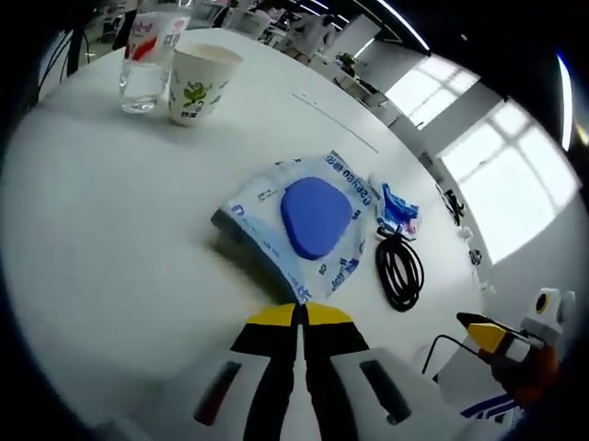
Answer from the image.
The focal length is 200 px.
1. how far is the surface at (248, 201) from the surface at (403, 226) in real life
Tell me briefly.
Just about 11.8 inches.
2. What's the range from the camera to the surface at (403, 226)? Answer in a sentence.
It's 13.2 inches away.
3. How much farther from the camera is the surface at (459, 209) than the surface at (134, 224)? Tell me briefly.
By about 44.7 inches.
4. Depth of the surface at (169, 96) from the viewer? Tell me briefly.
About 5.2 inches from the camera.
